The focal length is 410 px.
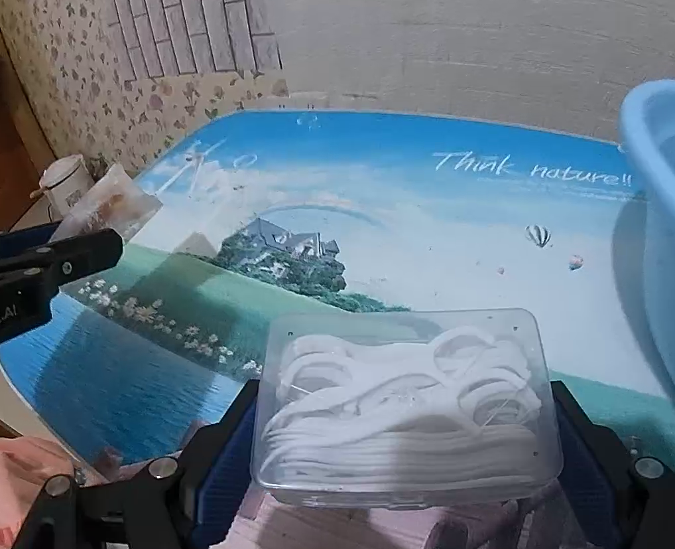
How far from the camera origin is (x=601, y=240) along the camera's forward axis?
0.666 ft

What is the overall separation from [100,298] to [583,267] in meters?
0.31

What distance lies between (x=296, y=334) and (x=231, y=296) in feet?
0.39

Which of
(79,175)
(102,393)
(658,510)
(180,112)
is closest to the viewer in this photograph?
(658,510)

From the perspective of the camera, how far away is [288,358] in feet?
0.36

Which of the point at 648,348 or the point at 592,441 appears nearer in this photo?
the point at 592,441

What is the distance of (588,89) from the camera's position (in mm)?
596

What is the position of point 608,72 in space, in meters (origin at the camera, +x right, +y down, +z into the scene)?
(0.479, -0.378, 0.551)

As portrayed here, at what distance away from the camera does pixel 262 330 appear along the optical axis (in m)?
0.20

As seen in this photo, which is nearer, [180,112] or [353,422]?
[353,422]

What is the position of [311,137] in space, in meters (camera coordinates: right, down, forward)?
(-0.026, -0.121, 0.349)

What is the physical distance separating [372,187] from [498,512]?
0.21 m

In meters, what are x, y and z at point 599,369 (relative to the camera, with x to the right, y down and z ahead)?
(0.115, 0.043, 0.149)

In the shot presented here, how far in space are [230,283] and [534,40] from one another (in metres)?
0.69

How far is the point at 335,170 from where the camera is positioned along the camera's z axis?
0.976 feet

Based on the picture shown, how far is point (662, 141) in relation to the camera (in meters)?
0.15

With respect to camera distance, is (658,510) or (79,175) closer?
(658,510)

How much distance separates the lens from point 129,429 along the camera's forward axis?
0.569ft

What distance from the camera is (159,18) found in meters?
0.89

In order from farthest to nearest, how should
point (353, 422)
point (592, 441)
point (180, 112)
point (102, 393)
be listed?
point (180, 112) → point (102, 393) → point (353, 422) → point (592, 441)

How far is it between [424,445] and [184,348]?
15.2 cm

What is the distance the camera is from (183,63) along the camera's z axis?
38.67 inches

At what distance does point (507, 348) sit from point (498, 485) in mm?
39
